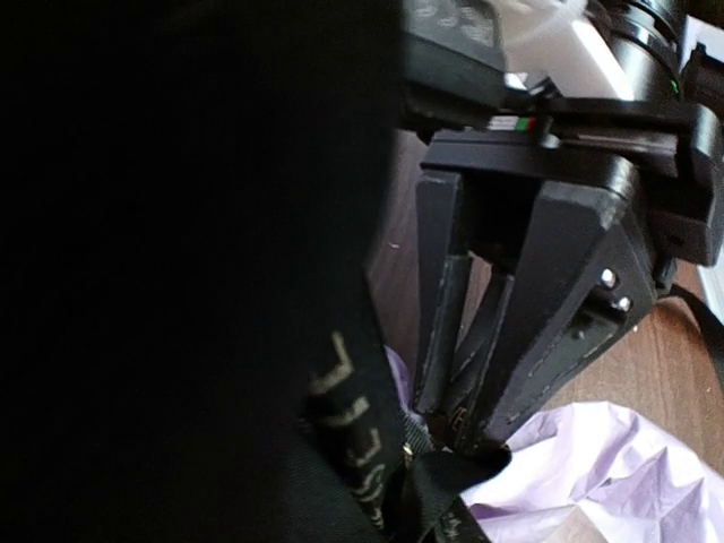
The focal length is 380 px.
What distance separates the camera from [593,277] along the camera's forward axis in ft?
0.243

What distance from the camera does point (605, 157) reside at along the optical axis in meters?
0.069

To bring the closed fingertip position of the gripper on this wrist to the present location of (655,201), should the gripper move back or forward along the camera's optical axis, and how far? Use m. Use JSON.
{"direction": "back", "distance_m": 0.023}

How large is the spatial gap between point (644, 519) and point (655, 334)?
0.452 feet

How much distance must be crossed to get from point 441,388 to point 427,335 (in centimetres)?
2.1

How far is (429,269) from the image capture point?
111mm

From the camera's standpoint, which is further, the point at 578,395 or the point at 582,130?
the point at 578,395

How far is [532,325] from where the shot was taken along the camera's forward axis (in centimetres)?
8.1

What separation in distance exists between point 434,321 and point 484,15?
8.2 centimetres

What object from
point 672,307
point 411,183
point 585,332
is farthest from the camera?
point 411,183

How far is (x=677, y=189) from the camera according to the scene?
66mm

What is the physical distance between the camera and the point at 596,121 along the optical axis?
2.99 inches

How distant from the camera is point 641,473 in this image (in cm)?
10.7

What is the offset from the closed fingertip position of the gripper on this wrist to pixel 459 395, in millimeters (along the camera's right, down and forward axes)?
(29, -15, 29)

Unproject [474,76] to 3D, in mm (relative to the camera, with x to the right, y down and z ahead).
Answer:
(17, -34, 54)

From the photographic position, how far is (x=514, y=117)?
0.097 metres

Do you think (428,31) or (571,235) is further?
(571,235)

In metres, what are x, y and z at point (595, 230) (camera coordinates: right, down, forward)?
(0.046, -0.011, 0.068)

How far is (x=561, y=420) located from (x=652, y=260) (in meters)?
0.070

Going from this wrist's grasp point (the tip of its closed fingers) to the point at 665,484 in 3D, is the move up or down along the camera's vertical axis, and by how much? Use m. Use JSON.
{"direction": "down", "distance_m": 0.025}

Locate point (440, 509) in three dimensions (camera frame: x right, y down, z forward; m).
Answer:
(0.014, 0.046, 0.067)

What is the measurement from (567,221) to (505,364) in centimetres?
3.7

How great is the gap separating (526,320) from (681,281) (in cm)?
25.3

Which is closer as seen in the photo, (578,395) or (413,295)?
(578,395)

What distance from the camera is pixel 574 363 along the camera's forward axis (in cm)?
10.1

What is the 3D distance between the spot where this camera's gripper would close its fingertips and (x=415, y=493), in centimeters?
2.0

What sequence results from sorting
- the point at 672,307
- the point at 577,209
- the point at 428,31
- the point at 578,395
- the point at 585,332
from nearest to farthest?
the point at 428,31 < the point at 577,209 < the point at 585,332 < the point at 578,395 < the point at 672,307
